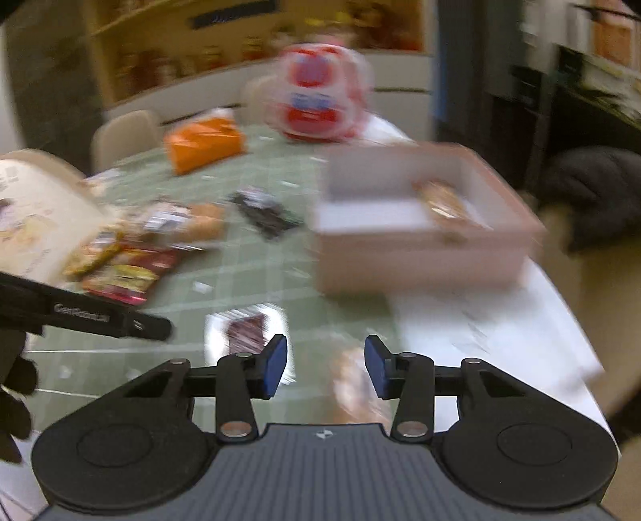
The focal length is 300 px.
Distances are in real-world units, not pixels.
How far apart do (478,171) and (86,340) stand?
0.491 meters

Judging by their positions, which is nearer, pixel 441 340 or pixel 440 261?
pixel 441 340

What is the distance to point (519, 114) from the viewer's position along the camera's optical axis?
1569 millimetres

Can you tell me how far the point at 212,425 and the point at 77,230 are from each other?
375 millimetres

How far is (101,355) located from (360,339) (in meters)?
0.246

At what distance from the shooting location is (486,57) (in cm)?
204.4

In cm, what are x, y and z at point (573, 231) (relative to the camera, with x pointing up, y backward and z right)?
(7.4, -40.6, 46.0)

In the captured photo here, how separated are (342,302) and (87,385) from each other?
25.5 cm

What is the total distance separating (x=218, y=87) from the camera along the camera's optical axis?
1157 mm

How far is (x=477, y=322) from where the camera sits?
0.226m

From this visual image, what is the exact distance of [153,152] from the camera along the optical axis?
0.637 metres

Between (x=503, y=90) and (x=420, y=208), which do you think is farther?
(x=503, y=90)

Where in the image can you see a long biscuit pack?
[356,388]

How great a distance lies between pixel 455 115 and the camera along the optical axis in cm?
277.9

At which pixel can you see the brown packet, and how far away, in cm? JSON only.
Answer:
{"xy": [246, 332], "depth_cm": 23.9}

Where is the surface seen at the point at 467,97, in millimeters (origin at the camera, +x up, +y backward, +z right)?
(1786, -2459, 1476)

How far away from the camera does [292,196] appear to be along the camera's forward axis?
40.6 centimetres

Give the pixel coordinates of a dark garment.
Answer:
(601, 188)

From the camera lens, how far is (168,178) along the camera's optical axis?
0.531m

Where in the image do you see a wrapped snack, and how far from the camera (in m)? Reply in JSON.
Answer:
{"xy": [445, 202], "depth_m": 0.326}

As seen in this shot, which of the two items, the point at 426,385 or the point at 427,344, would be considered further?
the point at 427,344
